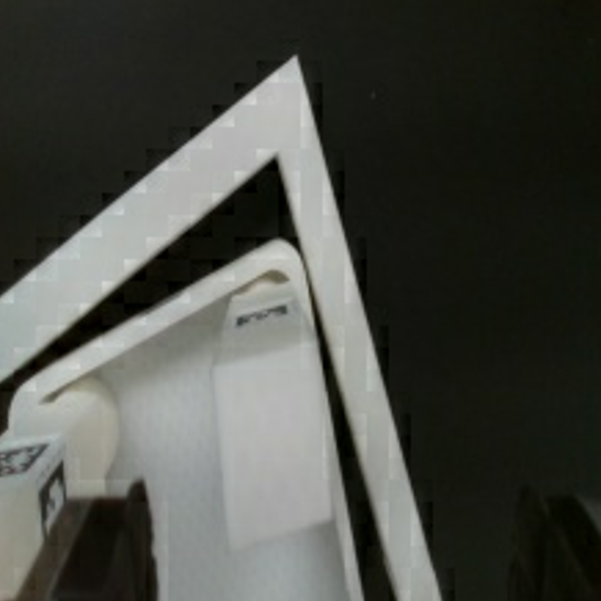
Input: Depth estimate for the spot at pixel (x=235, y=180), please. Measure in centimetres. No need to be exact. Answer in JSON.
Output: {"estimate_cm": 22}
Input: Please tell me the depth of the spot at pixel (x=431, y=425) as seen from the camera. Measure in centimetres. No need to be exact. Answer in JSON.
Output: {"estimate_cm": 26}
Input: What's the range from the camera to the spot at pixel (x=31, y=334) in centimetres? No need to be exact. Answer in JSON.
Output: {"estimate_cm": 21}
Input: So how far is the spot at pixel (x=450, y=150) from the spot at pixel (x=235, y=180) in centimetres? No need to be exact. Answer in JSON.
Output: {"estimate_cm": 13}
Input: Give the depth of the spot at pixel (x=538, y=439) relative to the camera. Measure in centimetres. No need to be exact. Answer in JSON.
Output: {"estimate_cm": 27}
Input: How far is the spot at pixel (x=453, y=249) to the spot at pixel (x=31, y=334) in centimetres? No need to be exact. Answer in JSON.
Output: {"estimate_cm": 23}
